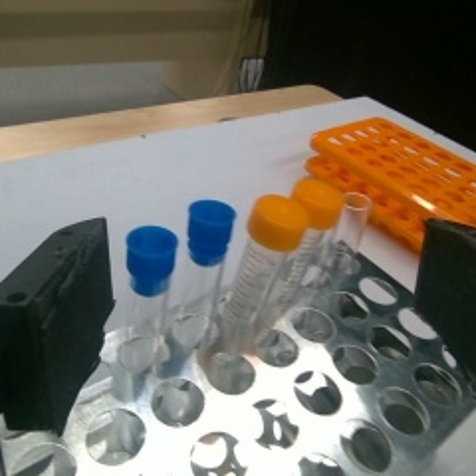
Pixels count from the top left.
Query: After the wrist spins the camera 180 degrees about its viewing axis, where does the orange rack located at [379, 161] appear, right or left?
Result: left
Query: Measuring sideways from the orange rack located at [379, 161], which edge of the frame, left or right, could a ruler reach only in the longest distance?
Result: left
